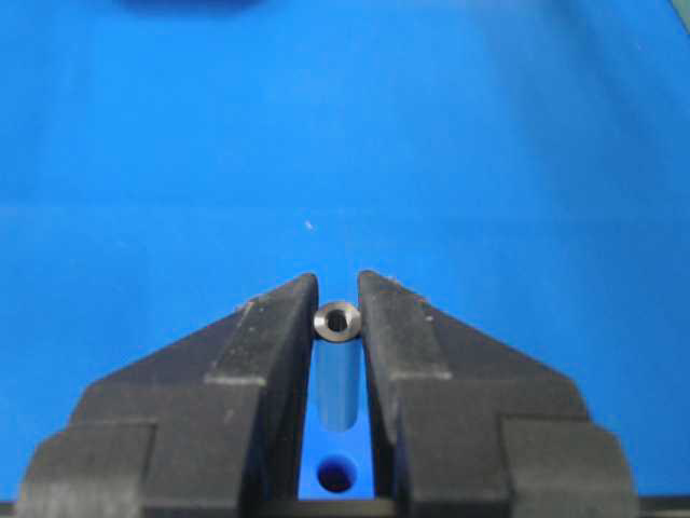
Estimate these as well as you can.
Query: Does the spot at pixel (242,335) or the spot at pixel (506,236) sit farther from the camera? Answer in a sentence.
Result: Out of the spot at pixel (242,335) and the spot at pixel (506,236), the one further from the camera is the spot at pixel (506,236).
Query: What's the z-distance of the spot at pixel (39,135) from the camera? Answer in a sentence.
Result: The depth at the spot at pixel (39,135) is 371 mm.
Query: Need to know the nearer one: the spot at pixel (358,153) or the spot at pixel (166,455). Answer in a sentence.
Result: Between the spot at pixel (358,153) and the spot at pixel (166,455), the one closer to the camera is the spot at pixel (166,455).
